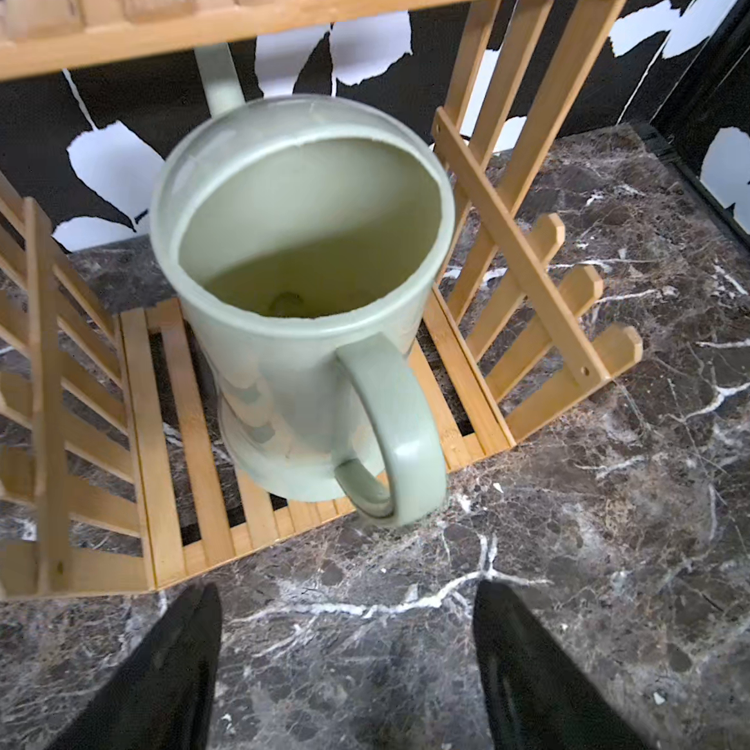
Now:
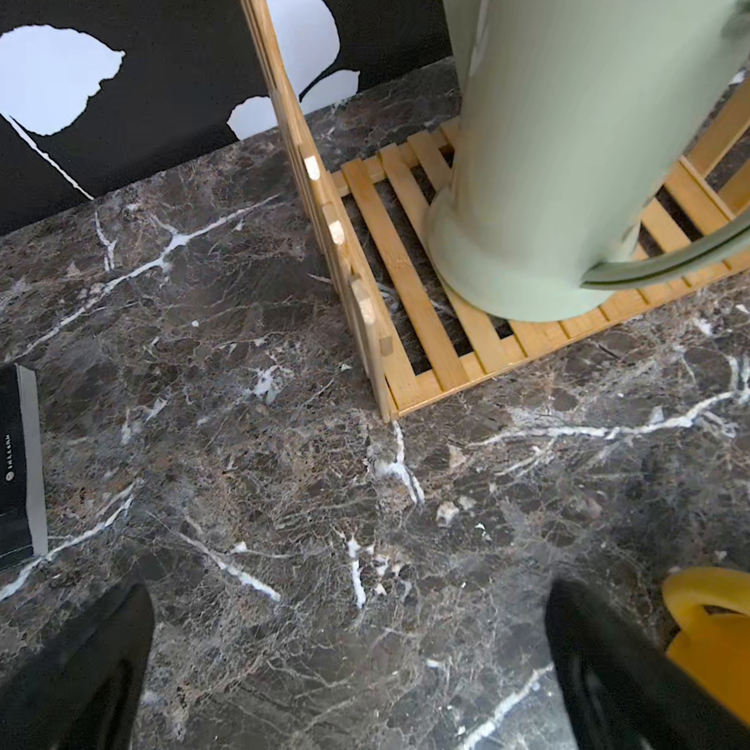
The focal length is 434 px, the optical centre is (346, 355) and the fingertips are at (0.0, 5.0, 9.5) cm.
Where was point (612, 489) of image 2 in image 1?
[360, 674]
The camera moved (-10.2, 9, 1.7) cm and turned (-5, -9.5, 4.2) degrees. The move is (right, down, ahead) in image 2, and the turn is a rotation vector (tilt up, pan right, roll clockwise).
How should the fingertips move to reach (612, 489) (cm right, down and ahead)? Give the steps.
Match in image 1: (360, 674)
Lens distortion: small
Without the rotation = (360, 674) rotated by (5, 9.5, -4.2) degrees = (452, 621)
Parallax in x = 452 - 612 = -160 px
Pixels from centre = 452 - 346 = 106 px
Depth = (focal length * move right - pixels from centre * move ahead) / parallax = (434 * (-10.2) - 106 * 1.7) / (-160) = (-4426.8 - 180.2) / (-160) = -4607 / (-160) = 28.8 cm
Right of the camera ~ 17.7 cm
Down from the camera ~ 8.3 cm
From the fingertips = (right, down, depth) - fingertips = (17.7, 8.3, 28.8) - (0.0, 5.0, 9.5) = (17.7, 3.3, 19.3) cm
Is that point where the fingertips would close? no
